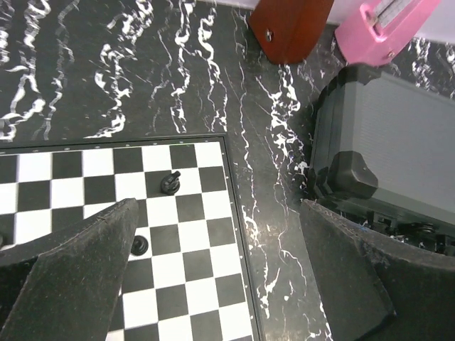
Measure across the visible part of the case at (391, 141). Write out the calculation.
Actual size ≈ 20.4 cm
Edges: (376, 213), (404, 81)
Apparent size = √((404 − 376)² + (213 − 81)²) = 135 px
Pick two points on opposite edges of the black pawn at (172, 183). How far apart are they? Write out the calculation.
Actual size ≈ 2.3 cm
Edges: (161, 183), (179, 183)
Apparent size = 179 − 161 = 18 px
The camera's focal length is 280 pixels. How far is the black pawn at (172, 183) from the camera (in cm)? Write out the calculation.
Depth = focal length × actual size ÷ apparent size = 280 × 2.3 ÷ 18 = 35.8 cm
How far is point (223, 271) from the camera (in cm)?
34.4
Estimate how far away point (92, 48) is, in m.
0.421
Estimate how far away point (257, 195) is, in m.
0.409
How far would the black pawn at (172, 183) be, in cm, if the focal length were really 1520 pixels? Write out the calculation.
Depth = focal length × actual size ÷ apparent size = 1520 × 2.3 ÷ 18 = 194.2 cm
